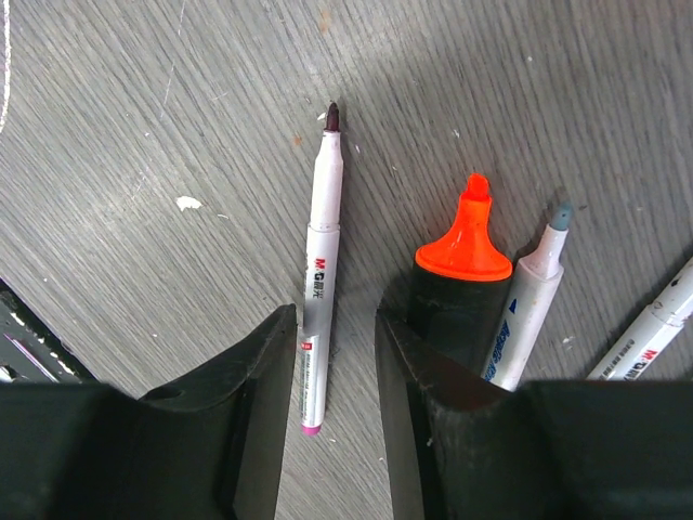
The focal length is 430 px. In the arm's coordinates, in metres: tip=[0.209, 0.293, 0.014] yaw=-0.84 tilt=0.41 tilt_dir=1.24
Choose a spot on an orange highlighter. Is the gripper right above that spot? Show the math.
Orange highlighter: pixel (460, 275)
Spot straight below the gripper: (334, 315)
Offset right in the image ≈ 0.039 m
Offset up in the image ≈ 0.030 m
Image right, in the arm's axes = (cos(yaw), sin(yaw)) = (cos(-0.84), sin(-0.84)) = (0.667, -0.745)
Image up, in the arm's axes = (-sin(yaw), cos(yaw)) = (0.745, 0.667)
Move = offset right × image right + offset up × image up = 0.039 × (0.667, -0.745) + 0.030 × (0.745, 0.667) = (0.048, -0.009) m
Target = tip + move = (0.209, 0.293) + (0.048, -0.009) = (0.257, 0.284) m
Distance to move = √(0.048² + (-0.009)²) = 0.049 m
Lined up (within 0.02 m)? 0.049 ≥ 0.02, so no
